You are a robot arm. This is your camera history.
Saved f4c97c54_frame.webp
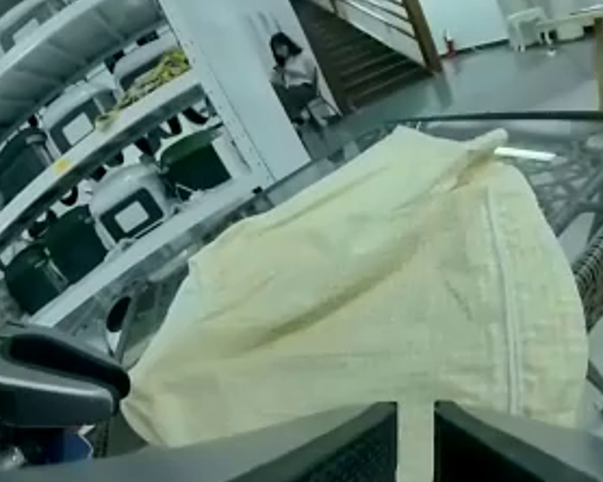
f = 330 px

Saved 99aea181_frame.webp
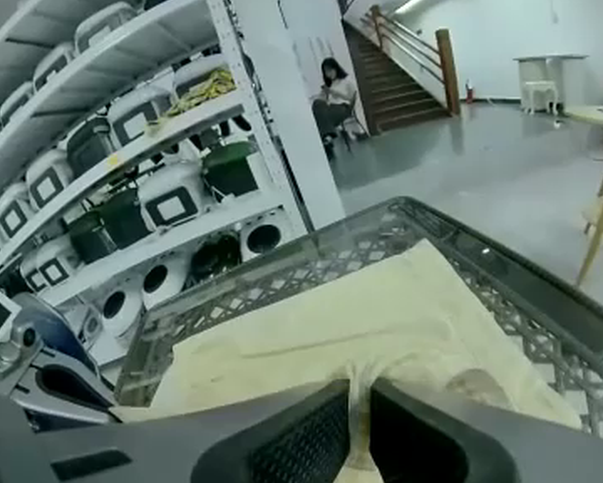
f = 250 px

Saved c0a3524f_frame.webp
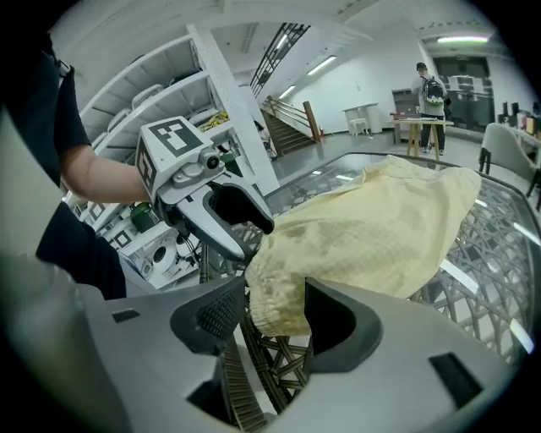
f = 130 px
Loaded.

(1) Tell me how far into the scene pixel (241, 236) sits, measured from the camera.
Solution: Pixel (241, 236) sits about 27.8 cm away.
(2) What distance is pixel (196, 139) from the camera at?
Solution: I'd say 13.3 cm.
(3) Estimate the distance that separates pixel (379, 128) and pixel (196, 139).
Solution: roughly 399.7 cm
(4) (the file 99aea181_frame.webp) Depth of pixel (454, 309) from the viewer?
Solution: Close to 22.9 cm.
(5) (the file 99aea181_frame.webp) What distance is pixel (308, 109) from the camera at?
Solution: It's 131.3 cm away.
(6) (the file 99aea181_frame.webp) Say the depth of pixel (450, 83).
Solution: About 290.8 cm from the camera.
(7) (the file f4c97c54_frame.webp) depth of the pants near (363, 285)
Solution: Around 23.8 cm.
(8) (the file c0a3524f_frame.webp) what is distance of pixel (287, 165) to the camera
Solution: Roughly 260.2 cm.
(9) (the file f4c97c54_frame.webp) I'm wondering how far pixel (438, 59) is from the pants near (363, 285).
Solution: Roughly 438.5 cm in a straight line.
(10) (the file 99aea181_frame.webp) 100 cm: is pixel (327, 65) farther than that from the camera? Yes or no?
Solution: yes
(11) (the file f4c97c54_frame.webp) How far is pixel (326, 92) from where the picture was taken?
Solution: Looks like 345.7 cm.
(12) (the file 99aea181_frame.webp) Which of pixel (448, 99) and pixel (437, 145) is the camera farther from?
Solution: pixel (448, 99)
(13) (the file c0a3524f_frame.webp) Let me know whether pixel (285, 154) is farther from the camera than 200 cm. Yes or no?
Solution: yes
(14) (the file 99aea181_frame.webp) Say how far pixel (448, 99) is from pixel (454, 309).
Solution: Around 406.5 cm, point to point.
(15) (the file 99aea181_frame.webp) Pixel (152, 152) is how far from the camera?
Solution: I'd say 142.6 cm.
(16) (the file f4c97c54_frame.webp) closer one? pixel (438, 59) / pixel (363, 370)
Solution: Pixel (363, 370) sits closer.
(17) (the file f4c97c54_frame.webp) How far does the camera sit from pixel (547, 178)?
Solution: I'd estimate 23.5 cm.
